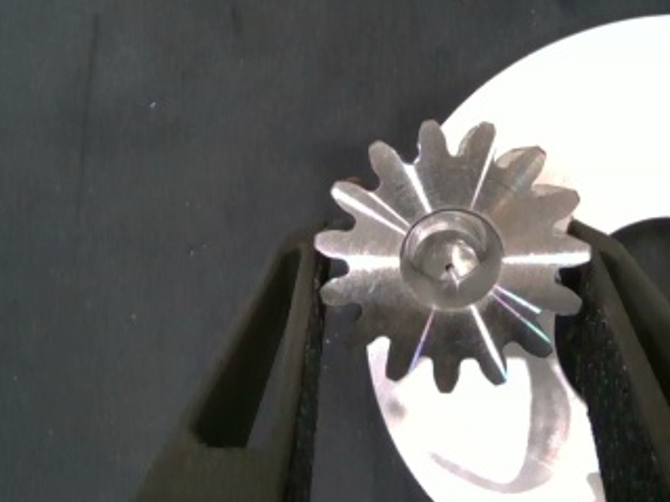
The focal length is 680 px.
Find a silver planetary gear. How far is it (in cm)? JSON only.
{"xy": [455, 249], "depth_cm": 10.6}
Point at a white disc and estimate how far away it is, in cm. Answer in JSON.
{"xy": [654, 101], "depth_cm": 14.5}
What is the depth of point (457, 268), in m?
0.11
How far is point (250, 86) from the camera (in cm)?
15.6
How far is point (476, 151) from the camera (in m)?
0.10
